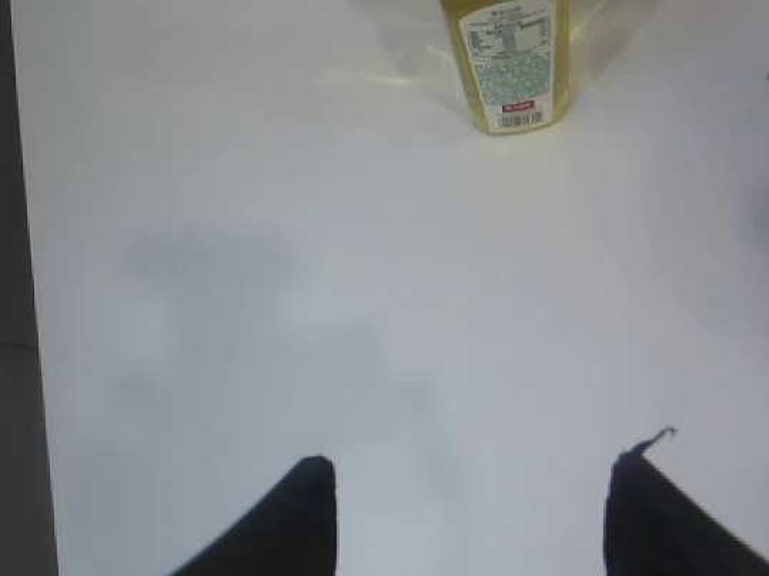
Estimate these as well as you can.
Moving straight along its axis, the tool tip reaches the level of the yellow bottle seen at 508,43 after 254 millimeters.
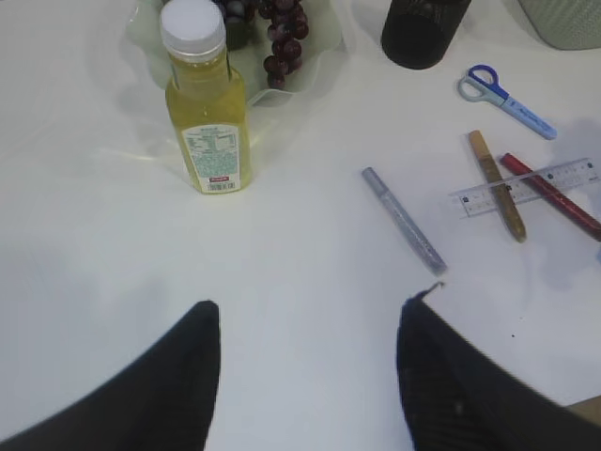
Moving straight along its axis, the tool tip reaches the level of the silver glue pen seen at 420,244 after 308 millimeters.
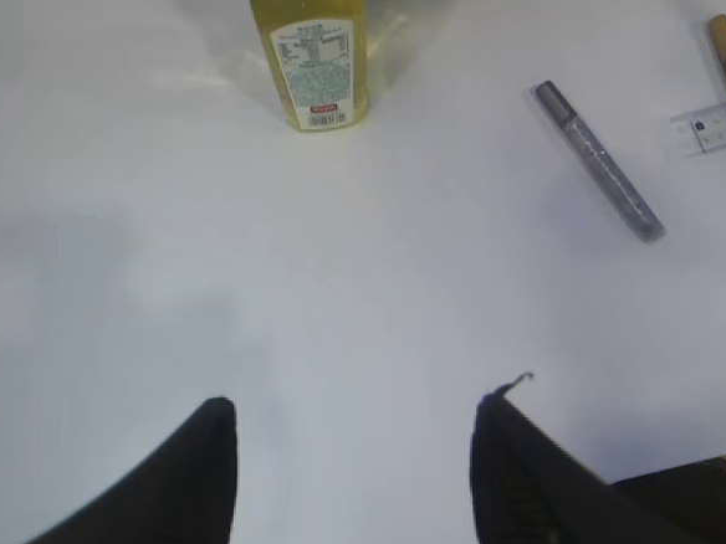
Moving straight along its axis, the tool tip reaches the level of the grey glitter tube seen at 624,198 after 293 millimeters.
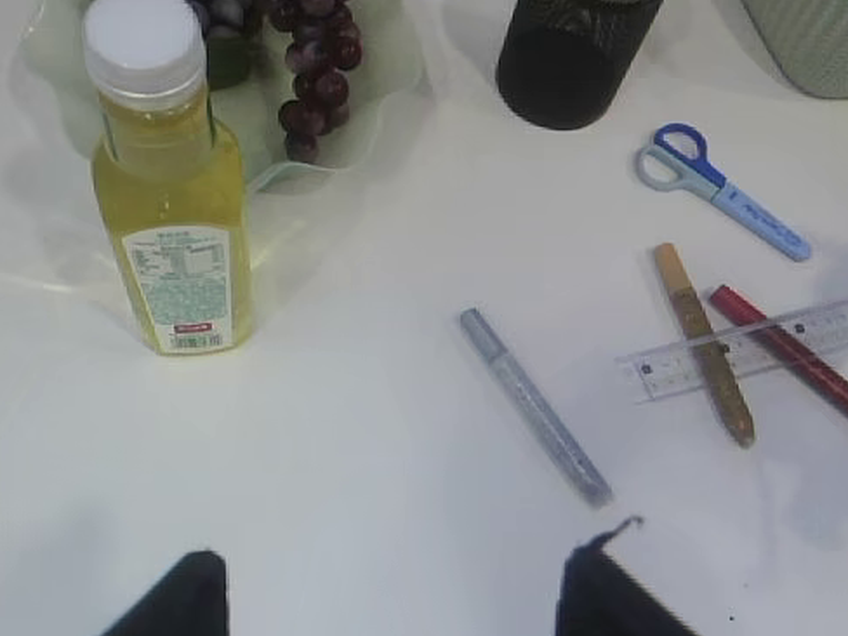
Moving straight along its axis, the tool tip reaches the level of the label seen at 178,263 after 257 millimeters.
